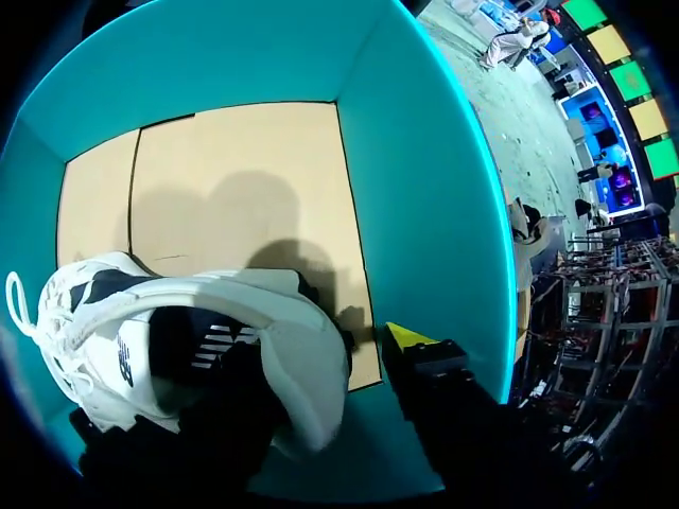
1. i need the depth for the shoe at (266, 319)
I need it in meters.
0.07 meters
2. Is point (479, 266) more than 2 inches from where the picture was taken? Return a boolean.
True
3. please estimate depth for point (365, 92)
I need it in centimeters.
14 centimeters
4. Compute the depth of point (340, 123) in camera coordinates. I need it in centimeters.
20 centimeters
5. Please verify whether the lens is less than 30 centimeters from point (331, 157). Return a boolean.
True
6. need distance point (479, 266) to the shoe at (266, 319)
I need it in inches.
3 inches
